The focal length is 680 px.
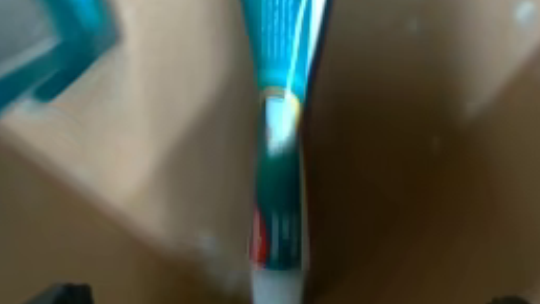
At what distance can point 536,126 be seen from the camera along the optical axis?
0.179 m

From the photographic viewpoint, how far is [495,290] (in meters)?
0.147

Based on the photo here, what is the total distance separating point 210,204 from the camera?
9.15 inches

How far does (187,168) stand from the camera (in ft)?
0.750

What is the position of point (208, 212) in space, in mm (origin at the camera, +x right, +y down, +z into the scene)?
(-21, 20, 233)

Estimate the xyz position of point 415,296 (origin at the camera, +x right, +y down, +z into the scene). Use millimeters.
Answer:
(37, 36, 177)

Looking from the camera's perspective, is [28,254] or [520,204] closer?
[520,204]

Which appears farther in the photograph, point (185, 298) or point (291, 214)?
point (185, 298)

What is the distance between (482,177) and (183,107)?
9.5 cm

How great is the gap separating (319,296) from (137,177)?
2.86 inches

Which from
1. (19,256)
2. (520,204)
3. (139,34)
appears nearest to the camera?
(520,204)

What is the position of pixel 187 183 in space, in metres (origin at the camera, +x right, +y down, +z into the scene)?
(-0.028, 0.010, 0.230)

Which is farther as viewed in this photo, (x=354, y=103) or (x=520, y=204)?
(x=354, y=103)

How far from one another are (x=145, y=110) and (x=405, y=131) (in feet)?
0.276

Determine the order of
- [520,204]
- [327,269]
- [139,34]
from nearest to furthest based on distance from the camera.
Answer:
[520,204] → [139,34] → [327,269]

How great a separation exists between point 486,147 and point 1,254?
5.46 inches

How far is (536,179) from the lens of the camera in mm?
161

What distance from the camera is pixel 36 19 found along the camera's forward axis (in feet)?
0.537

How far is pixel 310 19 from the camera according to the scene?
0.174 m

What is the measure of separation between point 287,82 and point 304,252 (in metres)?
0.059

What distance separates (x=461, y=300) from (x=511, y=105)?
0.074 meters

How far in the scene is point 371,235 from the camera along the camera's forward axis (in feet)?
0.746

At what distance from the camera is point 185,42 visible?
0.214 metres
